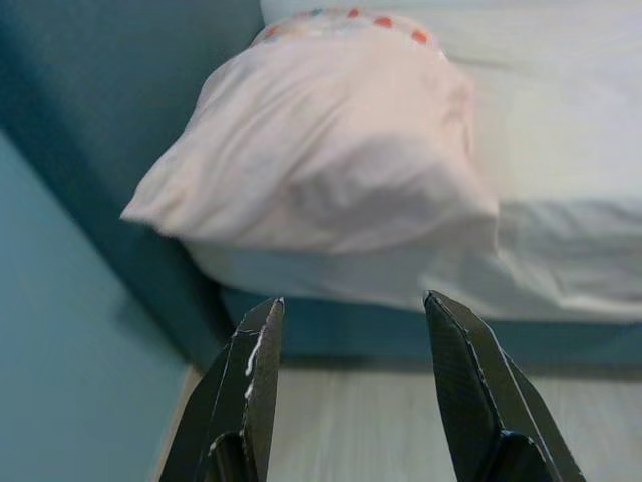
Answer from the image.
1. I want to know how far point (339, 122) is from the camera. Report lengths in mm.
410mm.
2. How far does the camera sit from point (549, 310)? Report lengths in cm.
57.0cm.
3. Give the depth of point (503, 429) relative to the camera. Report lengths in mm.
67mm.
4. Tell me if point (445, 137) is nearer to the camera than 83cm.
Yes.
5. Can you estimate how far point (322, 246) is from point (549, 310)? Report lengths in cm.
34.7cm.
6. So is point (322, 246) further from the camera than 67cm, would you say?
No.
